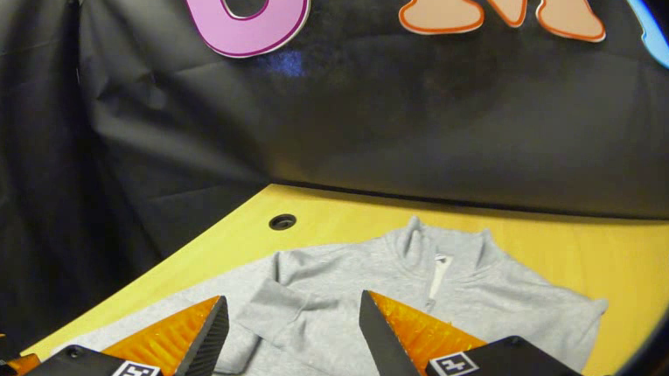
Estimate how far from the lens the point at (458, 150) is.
43.4 centimeters

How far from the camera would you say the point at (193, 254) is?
49.3 centimeters

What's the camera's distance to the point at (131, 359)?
6.4 centimeters

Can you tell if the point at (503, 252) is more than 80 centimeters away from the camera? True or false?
False

